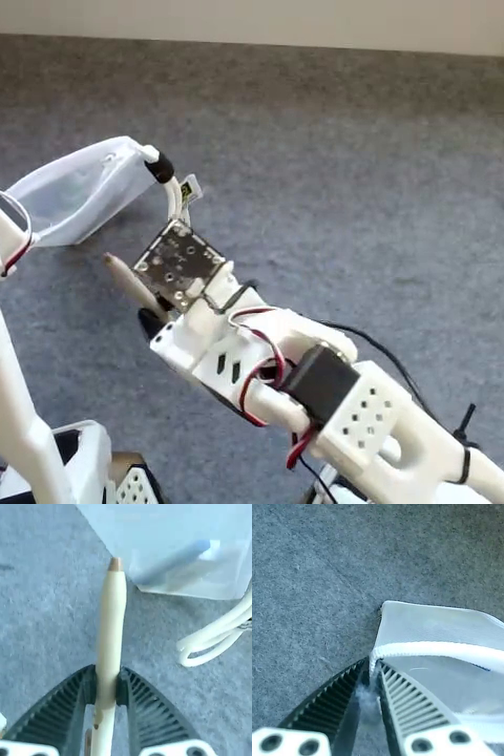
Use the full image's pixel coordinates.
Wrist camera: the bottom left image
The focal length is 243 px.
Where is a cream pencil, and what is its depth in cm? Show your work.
Pixel: (110, 621)
Edges: (98, 656), (120, 658)
Size in pixels = √((120 − 98)² + (658 − 656)²) = 22 px
Physical size ≈ 1.1 cm
Distance = focal length × physical size ÷ size in pixels = 243 × 1.1 ÷ 22 = 12.2 cm
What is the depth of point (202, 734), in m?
0.24
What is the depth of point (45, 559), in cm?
33.6
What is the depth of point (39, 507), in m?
0.38
